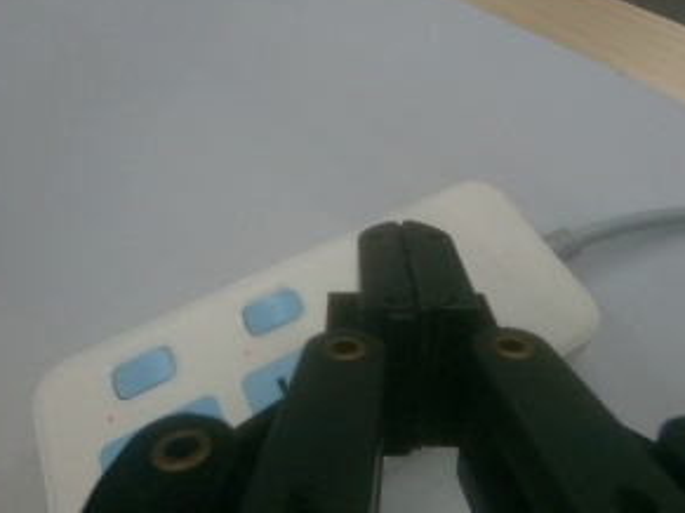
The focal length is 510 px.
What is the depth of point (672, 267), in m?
0.200
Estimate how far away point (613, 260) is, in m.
0.202
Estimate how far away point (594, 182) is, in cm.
22.3
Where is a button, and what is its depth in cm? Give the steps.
Pixel: (274, 309)
Edges: (245, 324), (300, 297)
Span in pixels = √((300 − 245)² + (324 − 297)²) = 61 px
Physical span ≈ 1.9 cm
Depth = focal length × physical span ÷ span in pixels = 510 × 1.9 ÷ 61 = 15.9 cm
